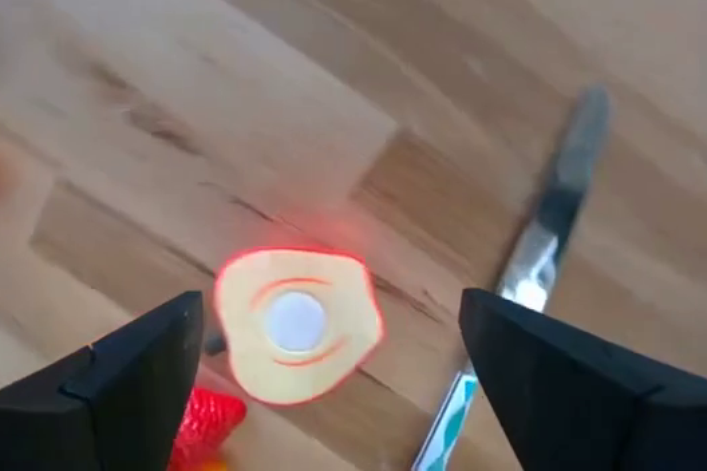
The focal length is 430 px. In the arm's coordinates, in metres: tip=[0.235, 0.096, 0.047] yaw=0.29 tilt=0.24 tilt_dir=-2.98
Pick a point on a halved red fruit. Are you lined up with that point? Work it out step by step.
Halved red fruit: at (297, 324)
Going straight down, the gripper lands at: (355, 260)
Offset right in the image ≈ -0.017 m
Offset up in the image ≈ -0.021 m
Image right, in the arm's axes = (cos(yaw), sin(yaw)) = (cos(0.29), sin(0.29)) = (0.958, 0.286)
Image up, in the arm's axes = (-sin(yaw), cos(yaw)) = (-0.286, 0.958)
Move = offset right * image right + offset up * image up = -0.017 * (0.958, 0.286) + (-0.021) * (-0.286, 0.958) = (-0.010, -0.025) m
New position = tip + move = (0.235, 0.096) + (-0.010, -0.025) = (0.225, 0.071) m
Distance to move = sqrt((-0.010)^2 + (-0.025)^2) = 0.027 m
Lined up (within 0.02 m)? 0.027 >= 0.02, so no
